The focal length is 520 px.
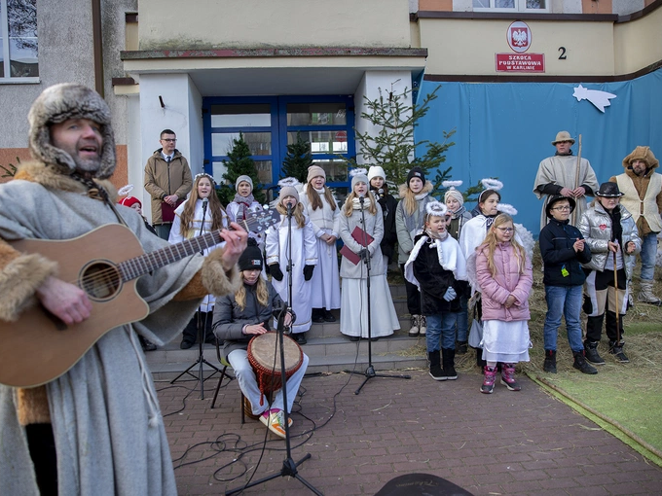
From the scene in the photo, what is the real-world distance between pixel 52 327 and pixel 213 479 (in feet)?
7.84

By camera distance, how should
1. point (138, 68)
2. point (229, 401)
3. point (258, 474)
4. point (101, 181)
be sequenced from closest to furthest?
point (101, 181), point (258, 474), point (229, 401), point (138, 68)

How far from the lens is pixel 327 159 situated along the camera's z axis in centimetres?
1121

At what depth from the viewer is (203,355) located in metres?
6.99

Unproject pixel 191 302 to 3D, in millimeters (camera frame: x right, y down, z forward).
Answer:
(-759, 299, 2805)

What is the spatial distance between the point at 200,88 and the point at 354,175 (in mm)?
4686

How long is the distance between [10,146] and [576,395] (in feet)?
35.3

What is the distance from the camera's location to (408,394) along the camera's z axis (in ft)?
19.2

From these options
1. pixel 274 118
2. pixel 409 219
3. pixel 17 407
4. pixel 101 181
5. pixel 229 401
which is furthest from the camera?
pixel 274 118

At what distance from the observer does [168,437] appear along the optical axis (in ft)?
15.9

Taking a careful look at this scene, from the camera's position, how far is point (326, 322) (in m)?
7.66

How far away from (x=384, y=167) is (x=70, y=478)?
7133 mm

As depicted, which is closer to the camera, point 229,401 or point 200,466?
point 200,466

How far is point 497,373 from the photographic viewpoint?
648 centimetres

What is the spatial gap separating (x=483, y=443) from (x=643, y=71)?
9.48 meters

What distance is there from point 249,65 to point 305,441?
6896mm

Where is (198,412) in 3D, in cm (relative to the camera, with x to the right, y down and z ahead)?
(-141, 175, 549)

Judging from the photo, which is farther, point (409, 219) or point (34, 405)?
point (409, 219)

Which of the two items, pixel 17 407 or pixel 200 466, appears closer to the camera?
pixel 17 407

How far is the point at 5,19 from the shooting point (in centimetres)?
1062

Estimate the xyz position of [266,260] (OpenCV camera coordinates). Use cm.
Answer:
(-92, 17, 736)

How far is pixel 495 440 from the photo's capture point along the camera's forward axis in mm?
4616

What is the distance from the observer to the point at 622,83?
34.1 feet
